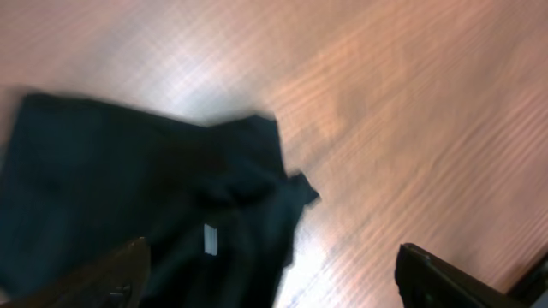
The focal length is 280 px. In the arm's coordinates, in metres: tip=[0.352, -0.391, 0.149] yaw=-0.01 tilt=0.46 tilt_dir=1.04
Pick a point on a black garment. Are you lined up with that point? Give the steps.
Black garment: at (118, 174)
Going straight down, the gripper lands at: (233, 183)
Offset right in the picture ~ -0.090 m
Offset up in the picture ~ 0.008 m
Picture right, in the arm's axes = (cos(yaw), sin(yaw)) = (cos(-0.01), sin(-0.01)) = (1.000, -0.010)
Picture up, in the arm's axes = (-sin(yaw), cos(yaw)) = (0.010, 1.000)
Move = offset right * picture right + offset up * picture up = -0.090 * (1.000, -0.010) + 0.008 * (0.010, 1.000) = (-0.090, 0.009) m
Target = tip + move = (0.352, -0.391) + (-0.090, 0.009) = (0.262, -0.382) m
Length of the move = sqrt((-0.090)**2 + 0.009**2) = 0.090 m
Lined up (within 0.02 m)? 0.090 >= 0.02, so no
